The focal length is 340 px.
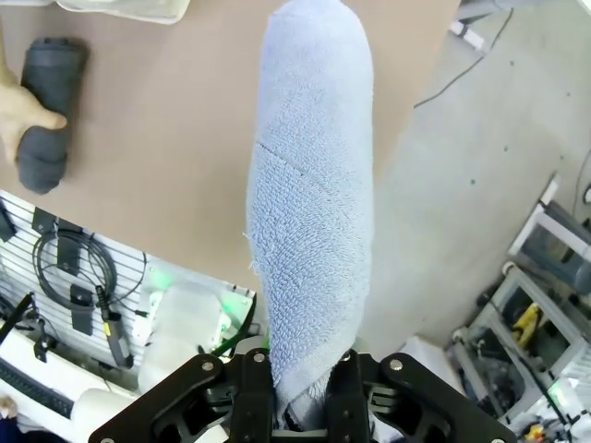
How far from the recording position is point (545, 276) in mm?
1638

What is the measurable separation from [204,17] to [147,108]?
0.142 m

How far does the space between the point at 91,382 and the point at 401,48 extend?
104.0 centimetres

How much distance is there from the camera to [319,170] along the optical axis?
106mm

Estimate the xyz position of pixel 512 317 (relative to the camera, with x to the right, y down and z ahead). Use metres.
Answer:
(1.134, 0.476, 1.494)

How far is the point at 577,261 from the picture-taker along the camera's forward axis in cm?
122.1

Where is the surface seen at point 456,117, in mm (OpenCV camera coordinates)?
(681, -482, 1297)

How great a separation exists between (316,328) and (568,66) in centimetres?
194.7

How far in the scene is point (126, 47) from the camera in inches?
14.13

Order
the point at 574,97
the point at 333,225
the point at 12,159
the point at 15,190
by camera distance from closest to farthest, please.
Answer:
the point at 333,225
the point at 12,159
the point at 15,190
the point at 574,97

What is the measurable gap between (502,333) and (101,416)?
173.5 cm

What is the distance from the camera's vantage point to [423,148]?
135.2cm

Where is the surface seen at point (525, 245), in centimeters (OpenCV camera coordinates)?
(125.3, 9.7, 157.0)

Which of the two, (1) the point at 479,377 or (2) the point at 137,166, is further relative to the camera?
(1) the point at 479,377

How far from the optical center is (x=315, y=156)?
0.349 feet

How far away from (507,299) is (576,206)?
743 mm

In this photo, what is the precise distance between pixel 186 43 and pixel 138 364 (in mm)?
781

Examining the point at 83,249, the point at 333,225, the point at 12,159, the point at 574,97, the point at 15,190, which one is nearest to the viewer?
the point at 333,225

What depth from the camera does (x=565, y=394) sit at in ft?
3.284

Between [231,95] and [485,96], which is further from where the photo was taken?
[485,96]

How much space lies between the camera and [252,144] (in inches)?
16.89

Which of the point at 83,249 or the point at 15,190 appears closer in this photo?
the point at 15,190

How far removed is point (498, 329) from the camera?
148.7cm
